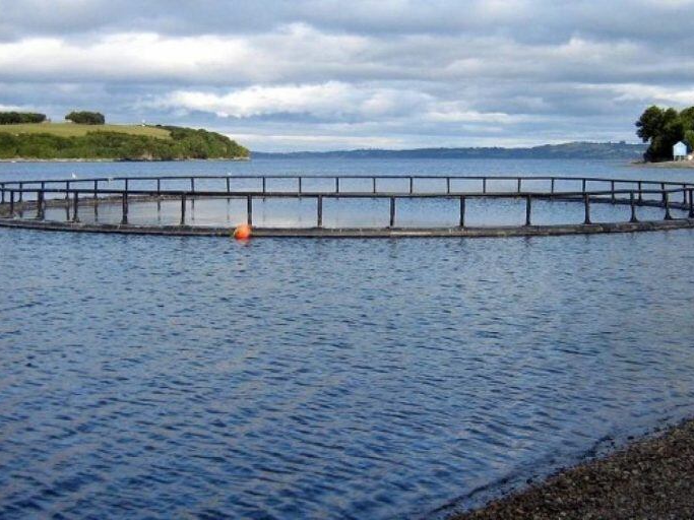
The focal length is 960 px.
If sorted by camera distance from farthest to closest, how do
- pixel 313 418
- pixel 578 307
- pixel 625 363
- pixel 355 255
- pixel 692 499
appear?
pixel 355 255 > pixel 578 307 > pixel 625 363 > pixel 313 418 > pixel 692 499

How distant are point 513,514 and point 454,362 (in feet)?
29.3

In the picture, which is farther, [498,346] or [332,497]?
[498,346]

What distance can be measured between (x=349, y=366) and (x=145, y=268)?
694 inches

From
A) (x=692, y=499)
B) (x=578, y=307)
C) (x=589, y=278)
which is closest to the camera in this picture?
(x=692, y=499)

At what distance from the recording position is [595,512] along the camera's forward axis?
9930mm

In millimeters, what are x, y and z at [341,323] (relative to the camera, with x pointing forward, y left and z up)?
(23515, 125, -1556)

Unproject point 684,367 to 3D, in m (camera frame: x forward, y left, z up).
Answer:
(18.56, -6.50, -2.07)

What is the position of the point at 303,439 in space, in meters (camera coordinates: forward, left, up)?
(13.86, 0.63, -2.59)

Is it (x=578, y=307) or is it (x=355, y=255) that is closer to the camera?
(x=578, y=307)

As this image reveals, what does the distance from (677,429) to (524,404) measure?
103 inches

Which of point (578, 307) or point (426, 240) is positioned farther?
point (426, 240)

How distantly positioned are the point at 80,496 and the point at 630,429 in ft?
26.1

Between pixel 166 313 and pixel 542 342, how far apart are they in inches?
389

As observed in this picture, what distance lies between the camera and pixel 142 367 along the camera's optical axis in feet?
60.7

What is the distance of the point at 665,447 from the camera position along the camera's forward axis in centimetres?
1251

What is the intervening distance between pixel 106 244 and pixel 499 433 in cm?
3109

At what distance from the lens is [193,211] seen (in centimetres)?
6235

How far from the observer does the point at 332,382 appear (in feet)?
56.7

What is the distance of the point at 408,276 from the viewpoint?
3236cm

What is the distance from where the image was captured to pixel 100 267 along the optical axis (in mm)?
34671

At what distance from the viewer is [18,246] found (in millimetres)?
41903

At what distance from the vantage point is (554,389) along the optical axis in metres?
16.8
